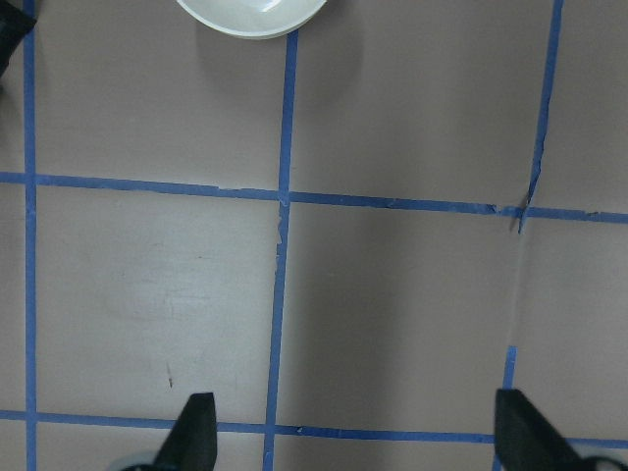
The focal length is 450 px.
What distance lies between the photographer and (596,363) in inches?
18.38

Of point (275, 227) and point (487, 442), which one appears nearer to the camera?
point (275, 227)

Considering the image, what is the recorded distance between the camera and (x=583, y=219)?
445mm

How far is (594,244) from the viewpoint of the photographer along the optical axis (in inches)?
17.68

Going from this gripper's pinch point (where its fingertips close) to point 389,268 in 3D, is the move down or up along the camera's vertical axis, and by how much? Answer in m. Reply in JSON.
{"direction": "up", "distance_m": 0.027}

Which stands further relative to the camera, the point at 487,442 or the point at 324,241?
the point at 487,442

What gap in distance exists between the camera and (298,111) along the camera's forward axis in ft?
1.40

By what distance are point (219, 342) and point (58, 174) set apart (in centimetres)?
22.2

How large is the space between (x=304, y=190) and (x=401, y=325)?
0.543 ft

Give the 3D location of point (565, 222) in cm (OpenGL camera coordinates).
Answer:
(24.4, 1.5, -44.5)

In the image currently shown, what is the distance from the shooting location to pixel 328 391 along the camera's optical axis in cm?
46.4

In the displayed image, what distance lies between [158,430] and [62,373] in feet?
0.36

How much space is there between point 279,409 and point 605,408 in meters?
0.34

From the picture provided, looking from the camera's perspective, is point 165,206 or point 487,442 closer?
point 165,206

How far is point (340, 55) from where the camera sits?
42.1 cm

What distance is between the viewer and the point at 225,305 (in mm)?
449

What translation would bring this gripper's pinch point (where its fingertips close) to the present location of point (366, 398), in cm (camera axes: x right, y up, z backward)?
(3.9, -10.8, -30.6)

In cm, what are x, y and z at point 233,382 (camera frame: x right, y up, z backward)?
(-8.4, -14.6, -46.0)

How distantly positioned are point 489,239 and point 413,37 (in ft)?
0.67

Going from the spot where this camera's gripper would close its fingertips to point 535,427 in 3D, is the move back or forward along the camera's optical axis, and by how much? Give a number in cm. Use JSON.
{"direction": "back", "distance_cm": 4.1}

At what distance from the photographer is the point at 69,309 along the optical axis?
1.461 feet

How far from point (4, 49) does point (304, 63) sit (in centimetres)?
26.8

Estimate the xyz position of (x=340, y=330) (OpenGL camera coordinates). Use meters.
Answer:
(0.023, -0.093, -0.456)

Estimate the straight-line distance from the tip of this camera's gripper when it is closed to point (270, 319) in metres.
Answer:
0.30

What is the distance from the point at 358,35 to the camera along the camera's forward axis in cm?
41.9
